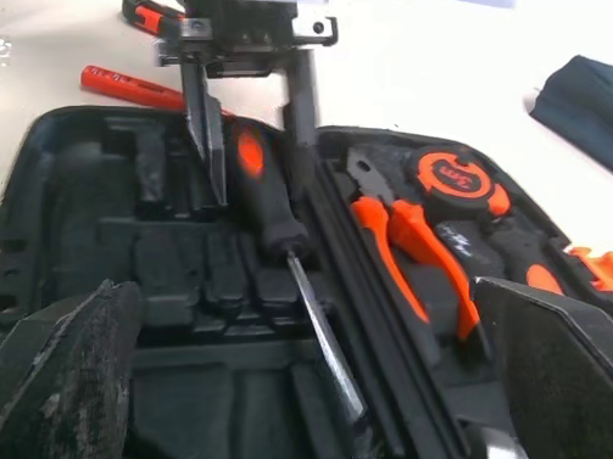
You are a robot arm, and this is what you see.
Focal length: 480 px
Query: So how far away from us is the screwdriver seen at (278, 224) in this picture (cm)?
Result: 23.2cm
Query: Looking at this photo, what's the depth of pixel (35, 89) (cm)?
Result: 30.5cm
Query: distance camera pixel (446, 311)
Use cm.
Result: 23.0cm
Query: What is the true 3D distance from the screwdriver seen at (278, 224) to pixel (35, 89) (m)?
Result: 0.201m
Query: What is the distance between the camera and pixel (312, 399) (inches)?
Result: 7.0in
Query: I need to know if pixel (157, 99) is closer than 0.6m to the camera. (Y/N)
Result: Y
